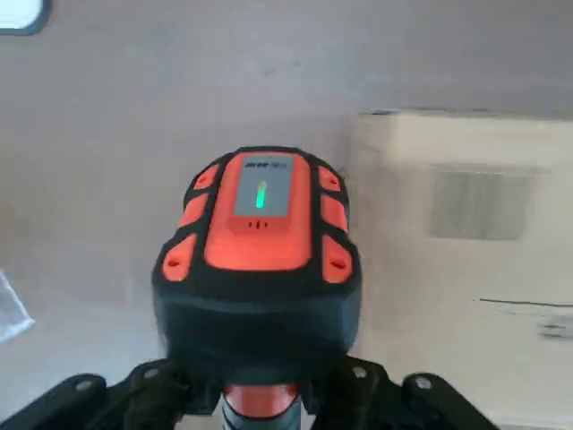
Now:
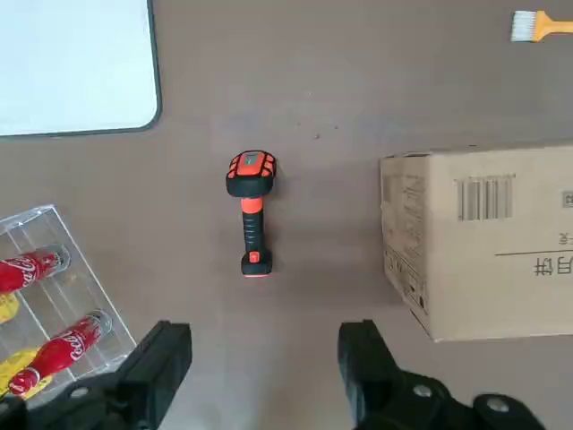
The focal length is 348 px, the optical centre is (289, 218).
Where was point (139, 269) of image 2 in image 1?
[29, 225]
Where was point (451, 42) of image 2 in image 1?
out of view
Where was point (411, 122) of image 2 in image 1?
[401, 65]
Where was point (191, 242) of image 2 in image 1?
[93, 199]
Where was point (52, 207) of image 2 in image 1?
out of view
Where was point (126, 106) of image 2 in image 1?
out of view
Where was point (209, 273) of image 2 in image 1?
[117, 241]
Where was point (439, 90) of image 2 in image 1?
[449, 22]
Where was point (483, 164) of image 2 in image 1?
[485, 139]
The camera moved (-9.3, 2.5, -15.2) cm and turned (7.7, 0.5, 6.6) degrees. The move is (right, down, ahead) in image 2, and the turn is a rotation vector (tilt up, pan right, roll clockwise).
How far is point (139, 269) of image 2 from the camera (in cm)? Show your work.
In image 1: (29, 225)
Lens distortion: small
Without the rotation = (29, 225) rotated by (-7.7, -0.5, -6.6) degrees = (25, 303)
Shift in x = 25 − 139 = -114 px
Pixels from centre = 25 − 289 = -264 px
Depth = (focal length × move right − pixels from centre × move ahead) / shift = (348 × (-9.3) − (-264) × (-15.2)) / (-114) = (-3236.4 − 4012.8) / (-114) = -7249.2 / (-114) = 63.6 cm
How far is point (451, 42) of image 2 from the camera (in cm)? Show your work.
In image 1: out of view, so can't triangulate
Estimated depth ≈ 54.1 cm
